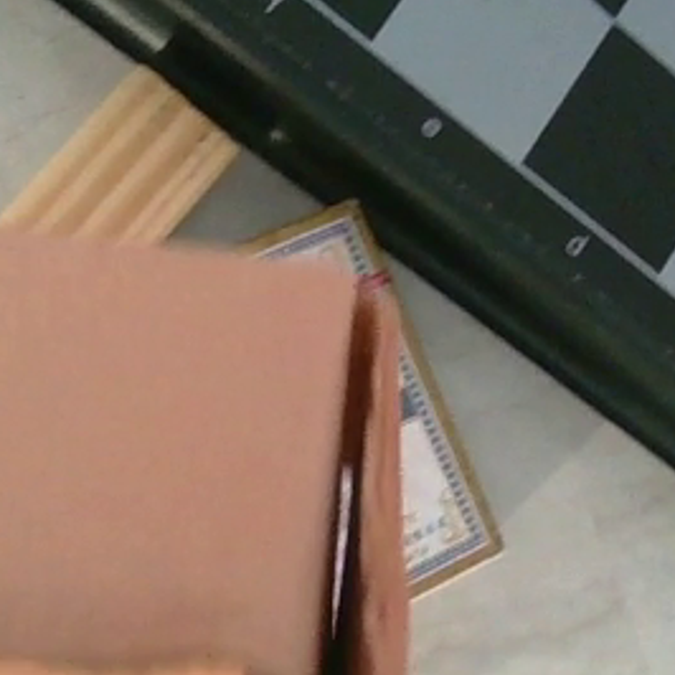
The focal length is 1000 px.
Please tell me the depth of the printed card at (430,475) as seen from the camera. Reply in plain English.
The printed card at (430,475) appears at a camera distance of 0.227 metres.
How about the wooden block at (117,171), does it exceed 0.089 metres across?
No.
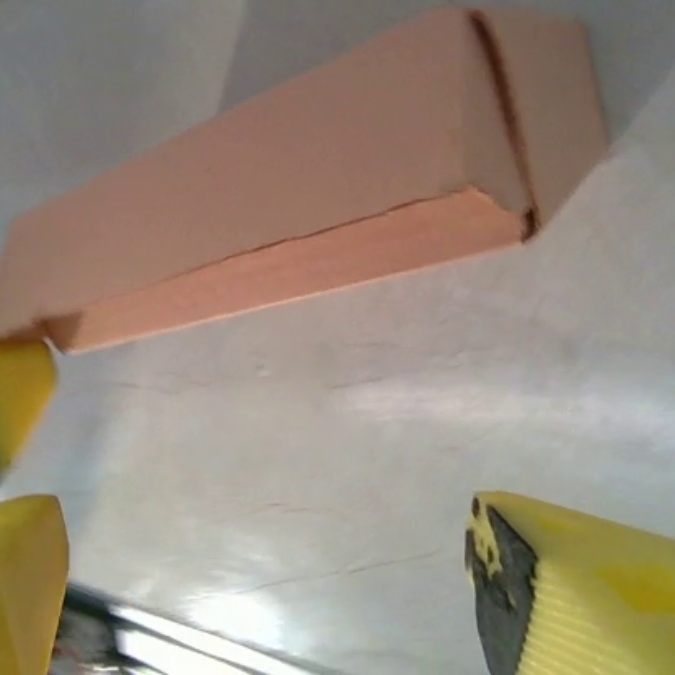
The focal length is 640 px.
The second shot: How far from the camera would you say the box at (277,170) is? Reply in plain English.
Seen from the camera, the box at (277,170) lies at a depth of 0.128 metres.
